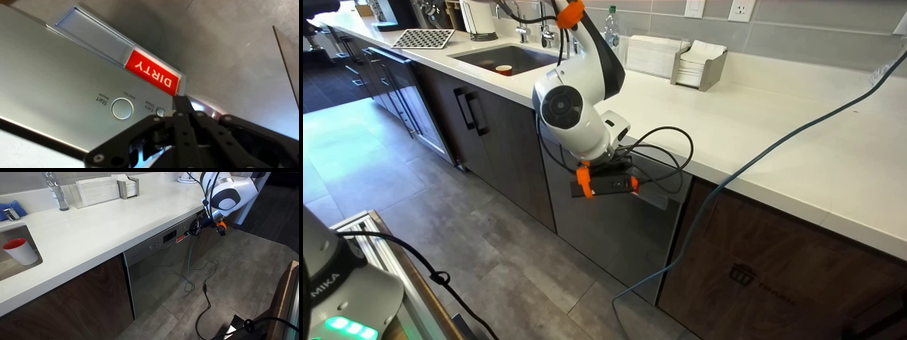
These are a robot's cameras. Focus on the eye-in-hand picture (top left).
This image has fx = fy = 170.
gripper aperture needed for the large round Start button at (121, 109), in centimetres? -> 2.2 cm
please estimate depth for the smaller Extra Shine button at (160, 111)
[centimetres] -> 19.4 cm
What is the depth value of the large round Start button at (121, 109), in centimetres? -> 17.4 cm
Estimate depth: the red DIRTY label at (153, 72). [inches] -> 8.8 in
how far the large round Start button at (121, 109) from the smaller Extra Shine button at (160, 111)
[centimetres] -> 4.5 cm
